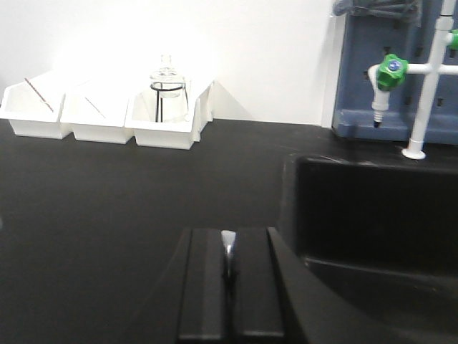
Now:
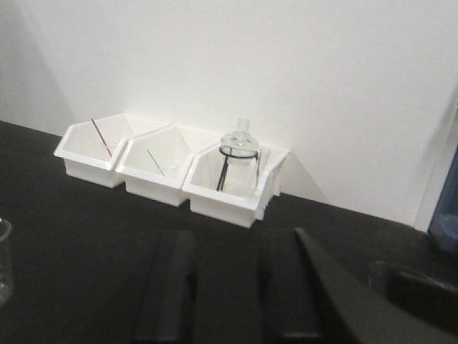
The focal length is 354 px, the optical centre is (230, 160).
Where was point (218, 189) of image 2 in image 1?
[157, 121]
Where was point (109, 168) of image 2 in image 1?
[54, 121]
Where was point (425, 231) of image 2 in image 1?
[330, 127]
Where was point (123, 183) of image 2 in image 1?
[71, 132]
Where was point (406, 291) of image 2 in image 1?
[312, 170]
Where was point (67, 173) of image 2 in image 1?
[15, 133]
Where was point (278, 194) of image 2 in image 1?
[211, 120]
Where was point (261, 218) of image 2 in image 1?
[198, 139]
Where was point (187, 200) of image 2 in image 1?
[133, 137]
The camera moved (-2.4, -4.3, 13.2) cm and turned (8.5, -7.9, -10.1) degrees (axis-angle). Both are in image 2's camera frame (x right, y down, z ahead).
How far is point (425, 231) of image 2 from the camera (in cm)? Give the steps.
Same point in image 1: (330, 127)
Lens distortion: small
With the camera's turn undone = (330, 127) rotated by (-8.5, 7.9, 10.1) degrees = (385, 203)
Disparity in x = 385 - 425 = -40 px
Pixels from centre = 385 - 230 = 155 px
Depth = (focal length * move right - pixels from centre * move ahead) / disparity = (354 * (-2.4) - 155 * 13.2) / (-40) = (-849.6 - 2046) / (-40) = -2895.6 / (-40) = 72.4 cm
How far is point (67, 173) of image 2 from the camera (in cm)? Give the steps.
Same point in image 1: (15, 133)
Lens distortion: small
With the camera's turn undone = (15, 133) rotated by (-8.5, 7.9, 10.1) degrees = (81, 155)
Disparity in y = 155 - 173 = -18 px
Pixels from centre = 155 - 160 = -5 px
Depth = (focal length * move down - pixels from centre * move ahead) / disparity = (354 * (-4.3) - (-5) * 13.2) / (-18) = (-1522.2 - (-66)) / (-18) = -1456.2 / (-18) = 80.9 cm
